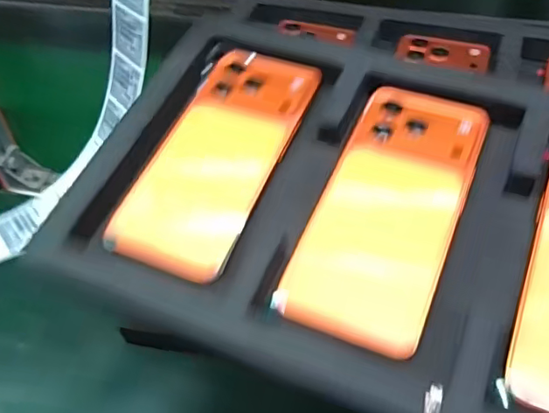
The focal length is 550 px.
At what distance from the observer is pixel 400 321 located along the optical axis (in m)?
0.275

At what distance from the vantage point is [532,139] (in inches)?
12.52

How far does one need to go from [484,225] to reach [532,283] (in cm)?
4.2

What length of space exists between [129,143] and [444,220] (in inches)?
7.75

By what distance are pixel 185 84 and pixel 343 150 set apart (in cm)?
11.8

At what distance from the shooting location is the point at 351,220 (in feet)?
1.015

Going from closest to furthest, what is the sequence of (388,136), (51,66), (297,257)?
(297,257), (388,136), (51,66)

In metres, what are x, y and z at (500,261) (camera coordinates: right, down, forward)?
(0.120, 0.029, 0.290)

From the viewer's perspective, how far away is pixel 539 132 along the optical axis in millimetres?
318

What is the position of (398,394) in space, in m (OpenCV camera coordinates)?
(0.060, 0.091, 0.264)

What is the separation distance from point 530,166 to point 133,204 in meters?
0.235

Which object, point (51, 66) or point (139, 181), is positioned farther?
point (51, 66)

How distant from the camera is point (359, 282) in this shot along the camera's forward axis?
0.288 meters

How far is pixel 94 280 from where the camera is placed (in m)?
0.312

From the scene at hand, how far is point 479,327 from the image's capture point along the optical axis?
0.271 metres

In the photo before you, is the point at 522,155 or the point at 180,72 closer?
the point at 522,155

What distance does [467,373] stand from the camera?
0.259 meters

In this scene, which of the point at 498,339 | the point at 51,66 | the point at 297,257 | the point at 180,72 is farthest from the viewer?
the point at 51,66

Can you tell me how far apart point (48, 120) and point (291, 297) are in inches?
24.02

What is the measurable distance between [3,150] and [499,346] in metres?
0.581

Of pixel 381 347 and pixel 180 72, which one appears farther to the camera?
pixel 180 72

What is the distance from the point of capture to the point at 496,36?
45.0 cm

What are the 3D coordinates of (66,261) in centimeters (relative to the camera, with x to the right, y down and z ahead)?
(-11.8, 3.1, 31.1)
